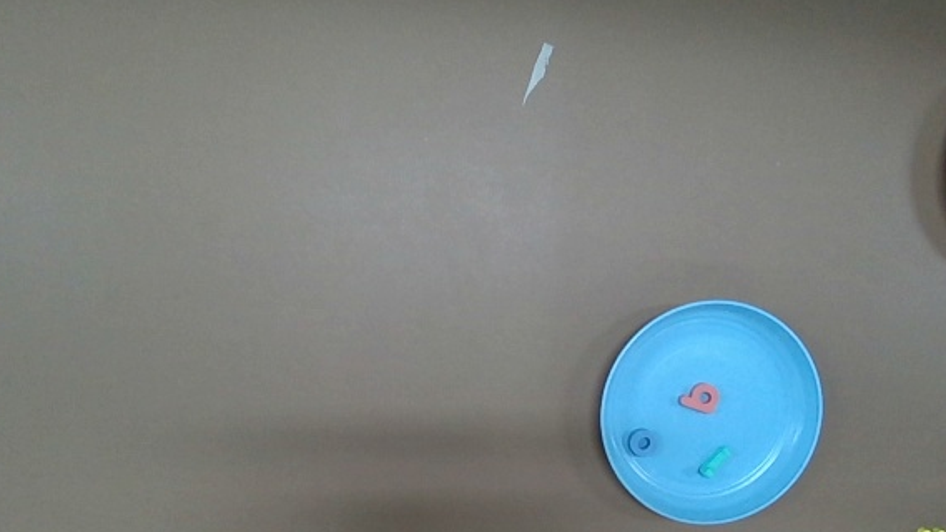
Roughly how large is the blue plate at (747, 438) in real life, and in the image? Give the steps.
Physical span ~ 19.6 cm
Edge pixels: (711, 301), (711, 522)
Span in pixels = 522 - 301 = 221 px
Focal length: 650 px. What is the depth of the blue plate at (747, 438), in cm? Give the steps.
Depth = focal length * physical span / span in pixels = 650 * 19.6 / 221 = 57.6 cm
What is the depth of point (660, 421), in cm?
57.6
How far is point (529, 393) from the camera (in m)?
0.573
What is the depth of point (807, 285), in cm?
57.6
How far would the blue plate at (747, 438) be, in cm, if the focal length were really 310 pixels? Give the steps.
Depth = focal length * physical span / span in pixels = 310 * 19.6 / 221 = 27.5 cm
